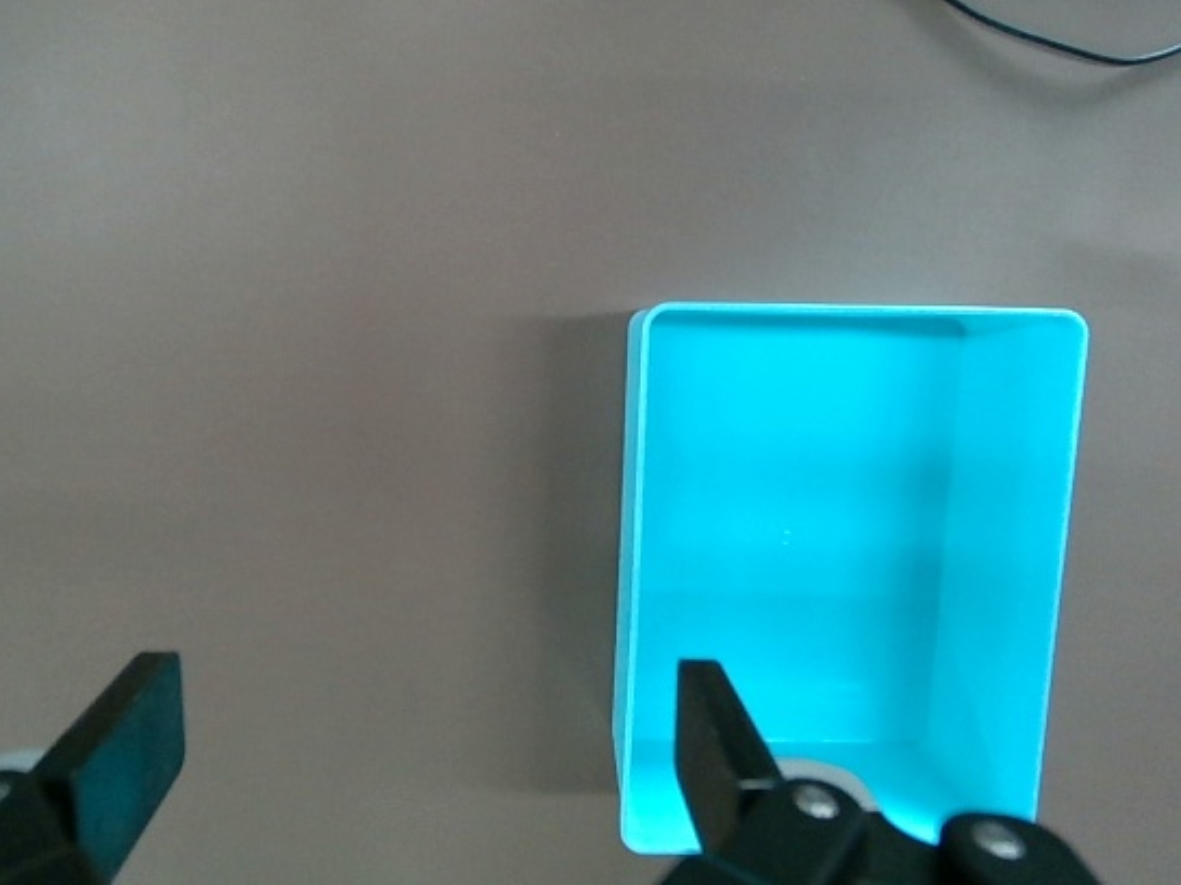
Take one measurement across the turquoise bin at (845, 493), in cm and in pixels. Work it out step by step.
Real span ≈ 25.4 cm
Edge pixels: (622, 572), (1060, 589)
Apparent span = √((1060 − 622)² + (589 − 572)²) = 438 px
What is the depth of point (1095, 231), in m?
0.539
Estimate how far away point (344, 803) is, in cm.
58.6
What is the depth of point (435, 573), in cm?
56.5
